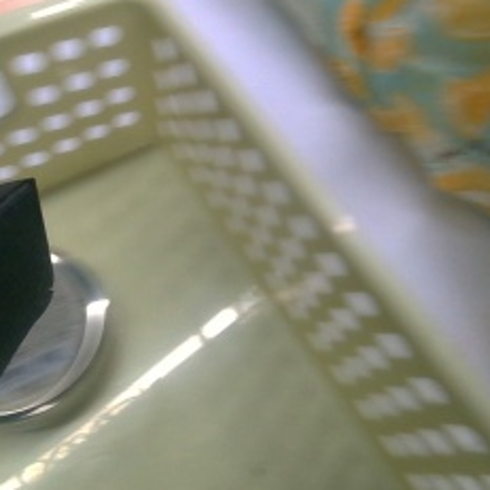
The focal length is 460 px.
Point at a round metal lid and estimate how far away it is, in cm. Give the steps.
Location: (47, 344)
Edge pixels: (21, 417), (88, 272)
Size in the image = √((88 − 21)² + (417 − 272)²) = 160 px
True size ≈ 5.7 cm
Depth = focal length × true size ÷ size in the image = 460 × 5.7 ÷ 160 = 16.4 cm
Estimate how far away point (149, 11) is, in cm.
17.2
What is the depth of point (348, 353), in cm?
16.3
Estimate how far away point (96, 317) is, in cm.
17.9
